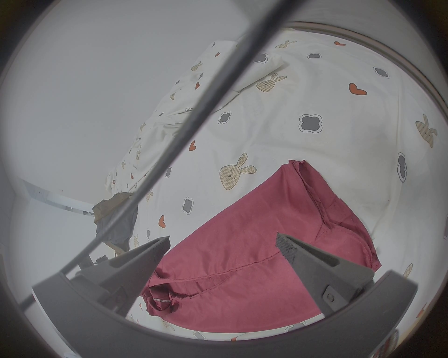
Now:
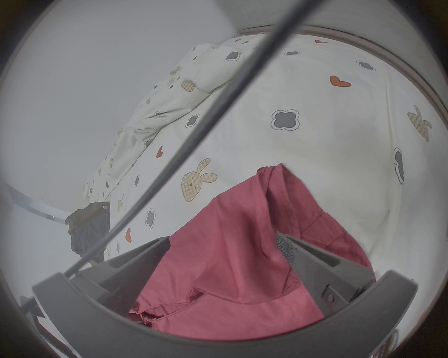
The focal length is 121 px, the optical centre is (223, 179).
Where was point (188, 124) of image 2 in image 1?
[220, 120]
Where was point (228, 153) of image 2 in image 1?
[263, 149]
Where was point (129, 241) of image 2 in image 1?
[163, 227]
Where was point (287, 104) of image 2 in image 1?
[312, 108]
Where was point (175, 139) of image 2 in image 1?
[208, 134]
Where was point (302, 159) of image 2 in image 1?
[324, 157]
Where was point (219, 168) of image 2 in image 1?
[255, 161]
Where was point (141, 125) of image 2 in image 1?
[171, 120]
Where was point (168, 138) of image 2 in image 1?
[200, 133]
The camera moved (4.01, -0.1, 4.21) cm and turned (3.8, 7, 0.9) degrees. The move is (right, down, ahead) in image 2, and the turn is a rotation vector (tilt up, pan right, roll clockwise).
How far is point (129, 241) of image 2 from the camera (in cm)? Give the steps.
In image 1: (163, 227)
Lens distortion: too large to triangulate
Estimated depth ≈ 28.1 cm
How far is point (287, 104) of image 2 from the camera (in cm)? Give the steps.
In image 1: (312, 108)
Lens distortion: too large to triangulate
Estimated depth ≈ 16.7 cm
